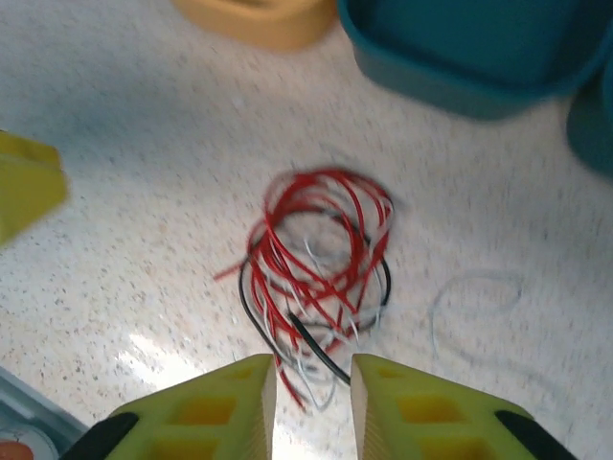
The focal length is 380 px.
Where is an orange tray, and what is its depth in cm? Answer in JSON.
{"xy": [273, 24], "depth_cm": 25.3}
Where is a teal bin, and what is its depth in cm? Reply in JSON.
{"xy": [482, 59], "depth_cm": 28.0}
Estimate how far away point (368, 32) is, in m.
0.291
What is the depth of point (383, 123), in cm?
28.7
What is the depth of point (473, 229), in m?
0.269
